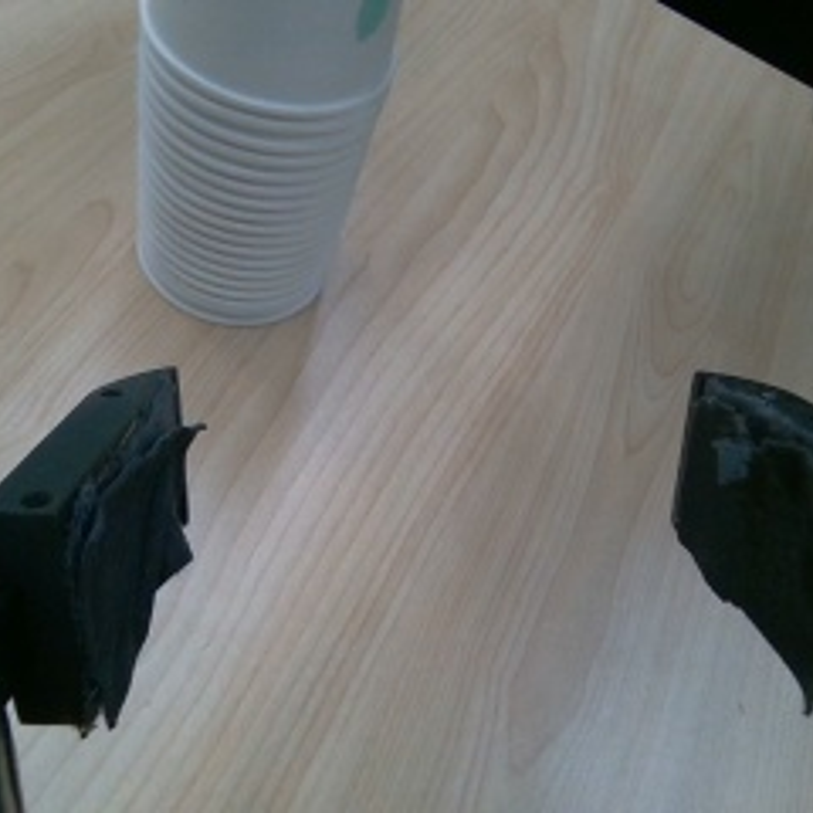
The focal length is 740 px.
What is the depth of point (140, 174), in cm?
23.7
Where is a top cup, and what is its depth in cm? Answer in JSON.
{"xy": [293, 55], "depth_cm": 18.1}
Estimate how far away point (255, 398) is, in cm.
25.5
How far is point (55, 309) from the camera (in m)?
0.253
